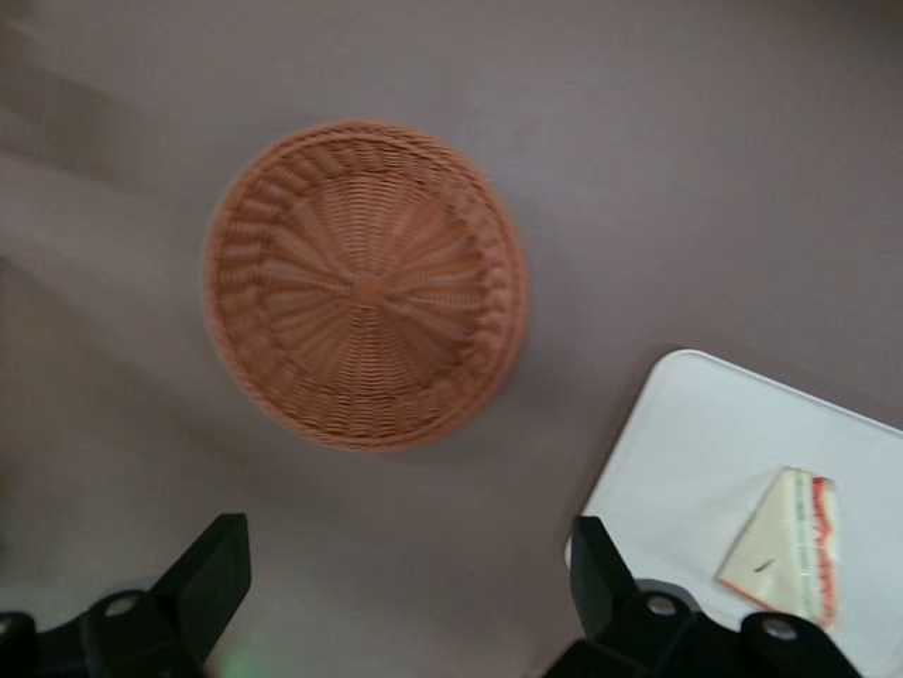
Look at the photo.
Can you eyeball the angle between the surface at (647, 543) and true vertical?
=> About 90°.
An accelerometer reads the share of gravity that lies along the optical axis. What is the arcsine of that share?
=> About 78°.
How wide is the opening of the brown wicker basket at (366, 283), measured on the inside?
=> About 276mm.
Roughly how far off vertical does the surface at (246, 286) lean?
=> About 44°.
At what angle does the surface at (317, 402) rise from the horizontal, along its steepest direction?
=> About 52°.
